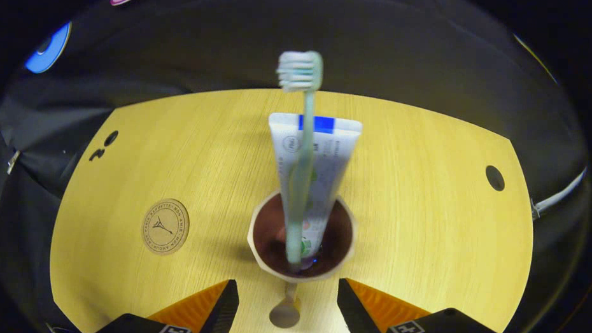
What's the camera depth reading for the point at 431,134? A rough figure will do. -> approx. 0.30 m
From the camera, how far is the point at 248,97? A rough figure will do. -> approx. 0.37 m
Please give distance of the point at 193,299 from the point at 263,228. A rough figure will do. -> approx. 0.08 m
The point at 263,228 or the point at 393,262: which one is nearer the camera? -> the point at 263,228
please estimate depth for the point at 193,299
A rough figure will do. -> approx. 0.09 m
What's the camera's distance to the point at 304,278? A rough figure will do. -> approx. 0.11 m
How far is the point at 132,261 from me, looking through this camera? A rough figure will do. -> approx. 0.20 m
